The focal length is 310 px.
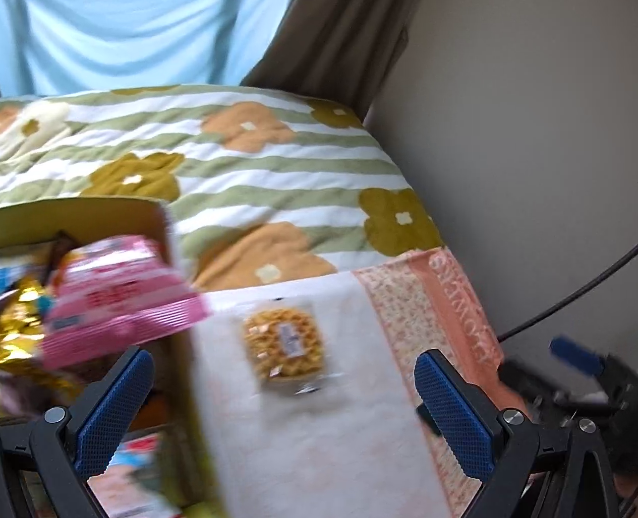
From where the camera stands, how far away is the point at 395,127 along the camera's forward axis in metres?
1.202

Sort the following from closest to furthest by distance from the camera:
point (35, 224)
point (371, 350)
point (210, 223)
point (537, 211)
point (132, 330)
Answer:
1. point (132, 330)
2. point (35, 224)
3. point (371, 350)
4. point (210, 223)
5. point (537, 211)

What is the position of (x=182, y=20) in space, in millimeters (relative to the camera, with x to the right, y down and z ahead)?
(-498, -943, 858)

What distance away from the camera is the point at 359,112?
135.2 centimetres

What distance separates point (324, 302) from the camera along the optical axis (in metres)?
0.413

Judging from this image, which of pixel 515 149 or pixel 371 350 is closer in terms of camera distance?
pixel 371 350

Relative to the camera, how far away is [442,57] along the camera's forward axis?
96.4 cm

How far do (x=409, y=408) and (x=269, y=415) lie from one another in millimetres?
185

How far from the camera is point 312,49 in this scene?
111.4 centimetres

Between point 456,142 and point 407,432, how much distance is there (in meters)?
0.975

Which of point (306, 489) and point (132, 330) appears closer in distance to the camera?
point (132, 330)

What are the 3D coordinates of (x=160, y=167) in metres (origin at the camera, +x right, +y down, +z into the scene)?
(-0.401, -0.239, 0.696)

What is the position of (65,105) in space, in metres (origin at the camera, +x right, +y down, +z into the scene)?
(-0.799, -0.513, 0.655)

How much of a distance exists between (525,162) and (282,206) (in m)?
0.749

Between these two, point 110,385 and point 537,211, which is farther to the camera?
point 537,211

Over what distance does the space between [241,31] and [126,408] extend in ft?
4.596

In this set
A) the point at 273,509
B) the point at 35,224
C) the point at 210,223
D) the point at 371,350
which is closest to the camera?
the point at 35,224

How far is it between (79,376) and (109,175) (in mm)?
642

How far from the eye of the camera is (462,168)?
3.169ft

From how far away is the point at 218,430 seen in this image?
0.873ft

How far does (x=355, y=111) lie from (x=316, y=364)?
133.2 centimetres

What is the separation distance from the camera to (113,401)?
69 millimetres

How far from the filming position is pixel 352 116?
1215mm
